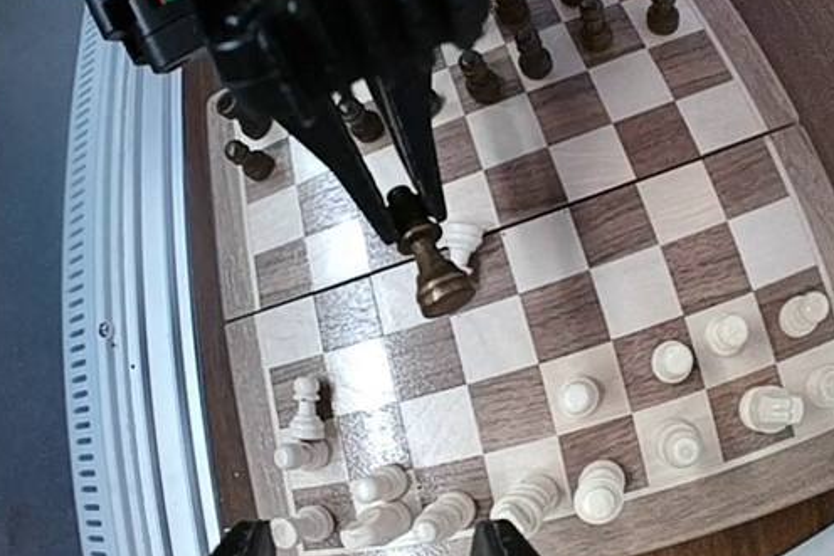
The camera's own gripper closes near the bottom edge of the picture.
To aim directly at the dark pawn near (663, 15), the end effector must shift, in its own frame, up.
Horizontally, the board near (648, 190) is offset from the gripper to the right.
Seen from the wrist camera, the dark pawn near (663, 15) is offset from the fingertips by 130 mm right.
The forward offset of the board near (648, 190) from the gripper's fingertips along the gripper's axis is 142 mm.
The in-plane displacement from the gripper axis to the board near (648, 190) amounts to 114 mm right and 22 mm up.
